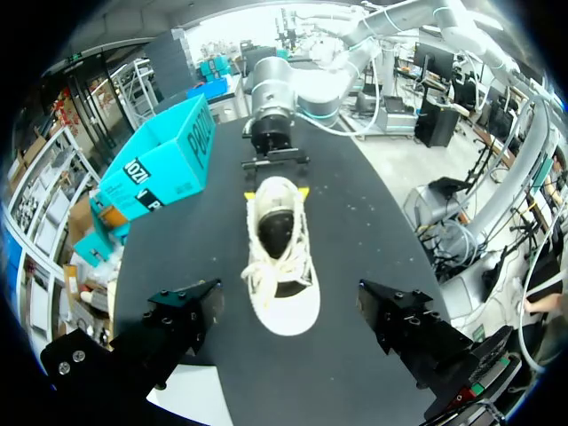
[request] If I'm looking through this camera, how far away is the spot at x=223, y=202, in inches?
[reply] 15.5 in
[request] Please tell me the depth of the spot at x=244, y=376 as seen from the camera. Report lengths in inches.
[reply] 7.7 in
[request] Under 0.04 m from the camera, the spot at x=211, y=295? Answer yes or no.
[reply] No
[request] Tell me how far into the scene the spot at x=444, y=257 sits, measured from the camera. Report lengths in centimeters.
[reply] 77.4 cm
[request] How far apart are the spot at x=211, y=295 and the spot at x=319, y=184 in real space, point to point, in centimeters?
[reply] 34.8 cm
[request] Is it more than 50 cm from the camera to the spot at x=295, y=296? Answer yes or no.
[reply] No
